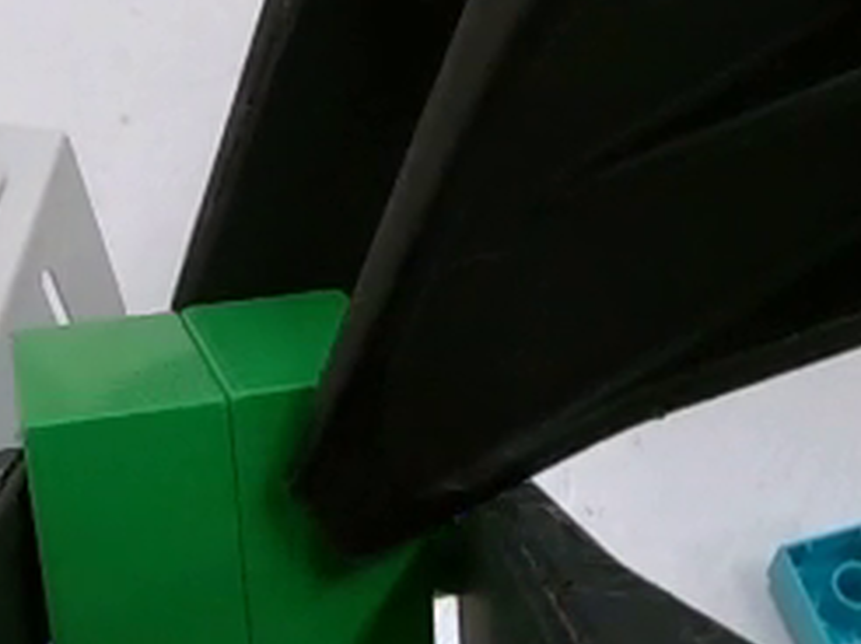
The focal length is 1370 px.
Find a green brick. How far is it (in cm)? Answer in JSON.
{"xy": [127, 421], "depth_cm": 12.4}
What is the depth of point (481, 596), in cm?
12.6
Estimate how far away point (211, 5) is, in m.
0.53
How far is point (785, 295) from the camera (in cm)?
12.5
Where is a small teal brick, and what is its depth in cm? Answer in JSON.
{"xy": [848, 593], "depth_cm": 37.2}
